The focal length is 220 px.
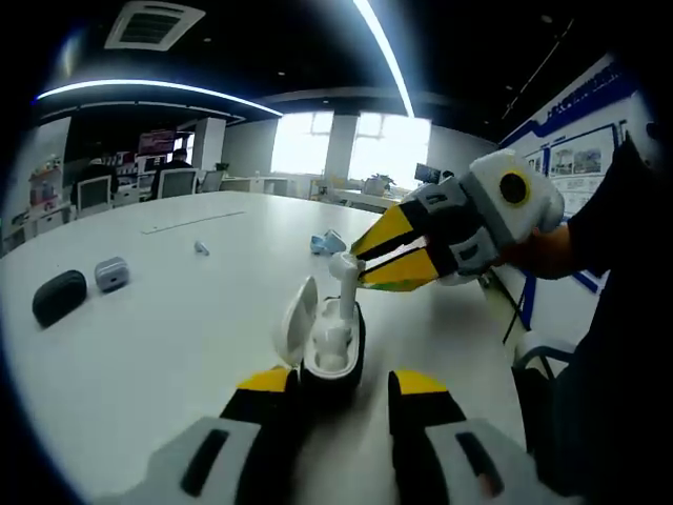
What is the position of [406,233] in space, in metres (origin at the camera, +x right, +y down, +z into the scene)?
(0.040, -0.021, 0.133)

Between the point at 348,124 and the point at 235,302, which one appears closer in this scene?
the point at 235,302

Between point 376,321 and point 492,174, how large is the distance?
15.9cm

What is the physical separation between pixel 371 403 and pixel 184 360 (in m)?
0.12

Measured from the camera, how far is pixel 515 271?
203.8 cm

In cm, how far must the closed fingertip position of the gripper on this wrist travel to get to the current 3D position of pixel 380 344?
5.0

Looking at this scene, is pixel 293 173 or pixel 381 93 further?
pixel 293 173

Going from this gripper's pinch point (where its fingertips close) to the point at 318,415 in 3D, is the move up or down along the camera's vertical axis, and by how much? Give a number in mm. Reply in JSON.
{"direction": "down", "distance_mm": 29}

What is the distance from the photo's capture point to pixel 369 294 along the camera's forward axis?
9.27 inches

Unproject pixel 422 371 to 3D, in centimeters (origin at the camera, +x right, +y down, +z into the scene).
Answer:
(5.7, 7.5, 13.7)

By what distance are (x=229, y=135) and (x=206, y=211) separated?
22.623 feet

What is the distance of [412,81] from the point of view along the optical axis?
8.468 ft

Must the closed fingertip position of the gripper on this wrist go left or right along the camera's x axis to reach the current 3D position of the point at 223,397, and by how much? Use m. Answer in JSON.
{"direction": "left", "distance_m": 0.063}

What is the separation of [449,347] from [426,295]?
96 mm

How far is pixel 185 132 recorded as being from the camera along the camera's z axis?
479.4 cm

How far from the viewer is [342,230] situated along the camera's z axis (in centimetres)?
48.9

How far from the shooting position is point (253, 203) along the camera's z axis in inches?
27.19

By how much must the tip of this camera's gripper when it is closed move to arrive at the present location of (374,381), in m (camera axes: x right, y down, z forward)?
(0.024, 0.023, 0.003)

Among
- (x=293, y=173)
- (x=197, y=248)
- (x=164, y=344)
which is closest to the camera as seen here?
(x=164, y=344)

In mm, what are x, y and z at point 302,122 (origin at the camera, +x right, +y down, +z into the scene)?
(-992, -3612, 4654)

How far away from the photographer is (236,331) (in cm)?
14.7

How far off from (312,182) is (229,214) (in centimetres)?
461.6

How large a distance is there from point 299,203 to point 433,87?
3697mm

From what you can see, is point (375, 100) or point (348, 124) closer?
point (375, 100)

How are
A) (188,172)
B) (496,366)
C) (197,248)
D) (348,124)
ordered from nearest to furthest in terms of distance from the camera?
(496,366) → (197,248) → (188,172) → (348,124)

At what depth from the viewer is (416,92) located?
9.367ft

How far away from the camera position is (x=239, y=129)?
5166 millimetres
